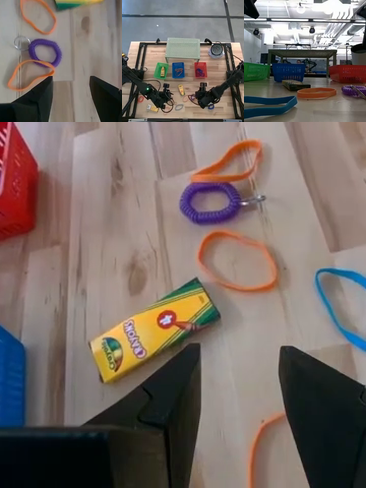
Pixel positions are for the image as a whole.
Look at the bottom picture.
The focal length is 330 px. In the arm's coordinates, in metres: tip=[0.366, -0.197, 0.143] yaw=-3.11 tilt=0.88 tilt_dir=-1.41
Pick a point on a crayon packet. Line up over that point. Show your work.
Crayon packet: pixel (155, 331)
Spot straight below the gripper: (256, 429)
Error right in the image ~ -0.068 m
Error up in the image ~ 0.068 m
Image right, in the arm's axes = (cos(yaw), sin(yaw)) = (cos(-3.11), sin(-3.11)) = (-1.000, -0.032)
Image up, in the arm's axes = (-sin(yaw), cos(yaw)) = (0.032, -1.000)
Move = error right * image right + error up * image up = -0.068 * (-1.000, -0.032) + 0.068 * (0.032, -1.000) = (0.070, -0.066) m
Goal = tip + move = (0.366, -0.197) + (0.070, -0.066) = (0.436, -0.263) m
Distance to move = sqrt(0.070**2 + (-0.066)**2) = 0.096 m
Lined up before moving (within 0.02 m)? 0.096 >= 0.02, so no
